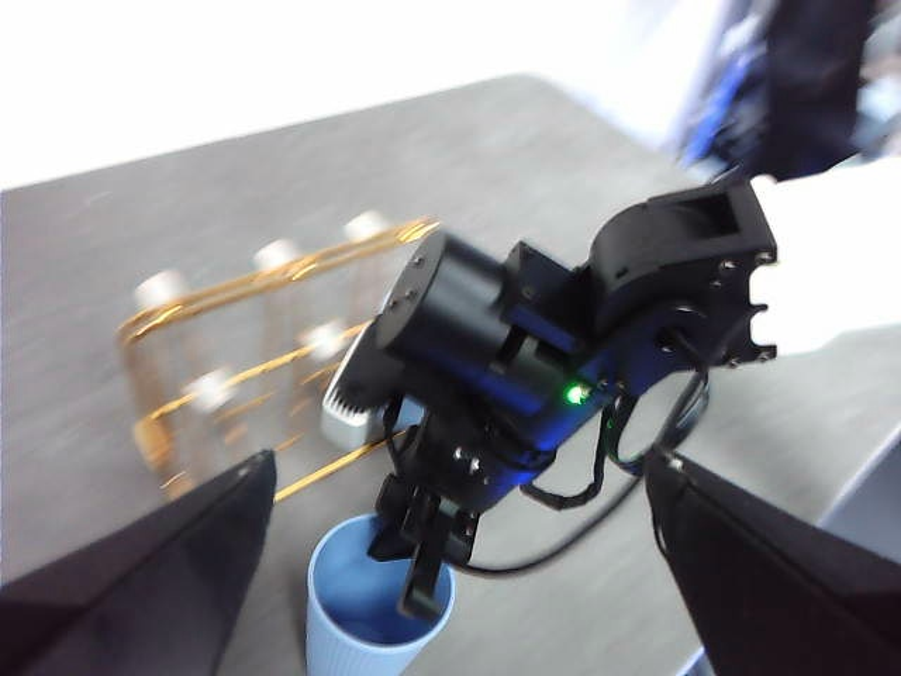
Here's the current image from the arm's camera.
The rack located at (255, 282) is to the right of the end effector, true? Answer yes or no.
No

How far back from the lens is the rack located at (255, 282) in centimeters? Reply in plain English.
It's 44.4 cm away.

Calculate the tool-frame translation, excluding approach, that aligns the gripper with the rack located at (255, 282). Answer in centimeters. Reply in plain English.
Move 14.2 cm left and 4.7 cm down.

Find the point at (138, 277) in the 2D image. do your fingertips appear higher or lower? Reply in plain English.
The fingertips are lower in the 2D image.

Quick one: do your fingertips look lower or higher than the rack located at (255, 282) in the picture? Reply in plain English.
In the picture, the fingertips appear lower than the rack located at (255, 282).

